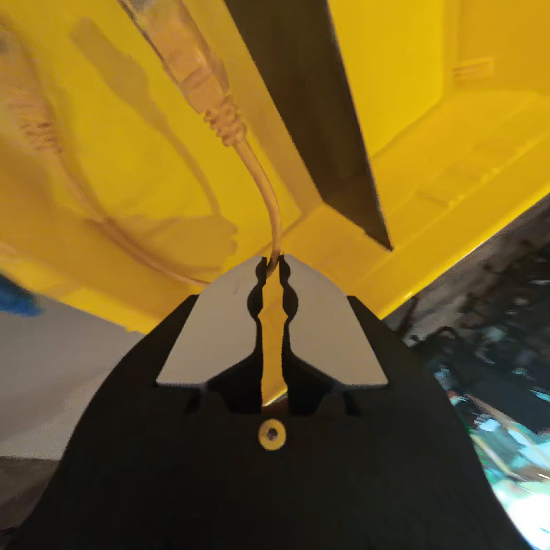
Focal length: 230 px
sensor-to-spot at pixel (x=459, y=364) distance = 135.7 cm
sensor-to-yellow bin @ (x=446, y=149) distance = 15.8 cm
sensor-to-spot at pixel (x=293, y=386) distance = 7.5 cm
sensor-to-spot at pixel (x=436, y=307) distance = 222.2 cm
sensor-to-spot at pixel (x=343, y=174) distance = 12.7 cm
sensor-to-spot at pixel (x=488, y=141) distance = 14.6 cm
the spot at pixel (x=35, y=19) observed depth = 9.1 cm
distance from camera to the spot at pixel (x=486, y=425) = 401.1 cm
